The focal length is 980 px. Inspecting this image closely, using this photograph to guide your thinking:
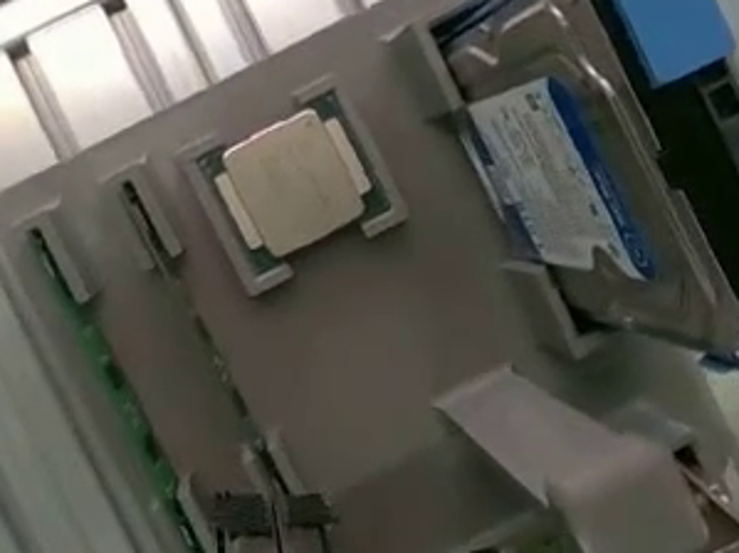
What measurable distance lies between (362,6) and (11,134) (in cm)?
14.1

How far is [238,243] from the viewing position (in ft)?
1.14

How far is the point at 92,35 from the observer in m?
0.35

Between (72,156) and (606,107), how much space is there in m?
0.20

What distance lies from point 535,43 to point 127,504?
9.00 inches

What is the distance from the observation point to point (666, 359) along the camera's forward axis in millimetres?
387

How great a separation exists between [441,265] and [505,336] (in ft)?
0.12

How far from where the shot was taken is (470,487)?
0.38 metres

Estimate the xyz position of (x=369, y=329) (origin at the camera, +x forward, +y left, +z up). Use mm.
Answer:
(367, 1, -19)

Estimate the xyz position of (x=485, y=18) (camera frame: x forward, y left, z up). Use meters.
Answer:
(0.282, -0.033, 0.074)

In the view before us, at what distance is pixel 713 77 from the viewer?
0.740 ft

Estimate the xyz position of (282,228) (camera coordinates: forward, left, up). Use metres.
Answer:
(0.346, 0.031, 0.017)

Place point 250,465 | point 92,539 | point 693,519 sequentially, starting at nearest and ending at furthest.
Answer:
point 693,519 → point 250,465 → point 92,539

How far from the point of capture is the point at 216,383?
35.9 centimetres

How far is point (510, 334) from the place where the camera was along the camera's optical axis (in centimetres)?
37.6

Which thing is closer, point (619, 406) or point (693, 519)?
point (693, 519)

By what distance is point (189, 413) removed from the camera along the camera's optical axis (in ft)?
1.18

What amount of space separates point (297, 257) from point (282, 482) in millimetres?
81

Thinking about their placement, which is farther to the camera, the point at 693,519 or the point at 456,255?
the point at 456,255

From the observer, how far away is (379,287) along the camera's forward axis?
0.37 metres

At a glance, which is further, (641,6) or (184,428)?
(184,428)

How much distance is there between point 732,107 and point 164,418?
0.22 metres

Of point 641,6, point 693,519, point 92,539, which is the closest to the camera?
point 641,6
